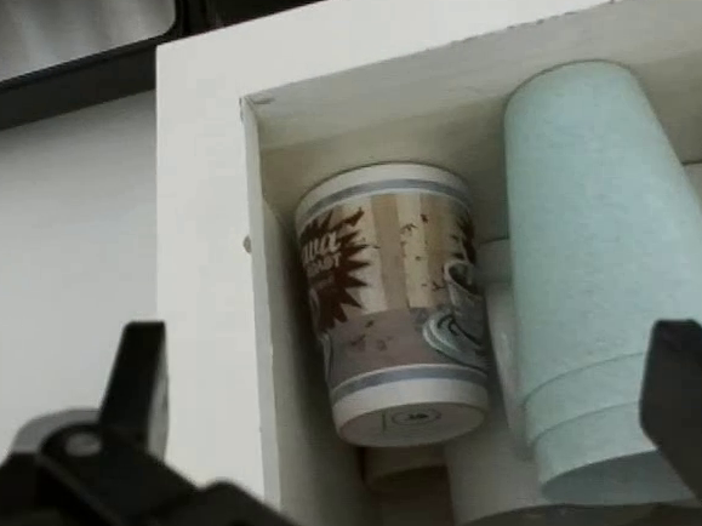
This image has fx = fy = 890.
the surface at x=457, y=198 depth value: 17.0 in
depth at the blue cups at x=593, y=219: 13.1 in
sensor-to-surface at x=300, y=233 distance: 17.4 in
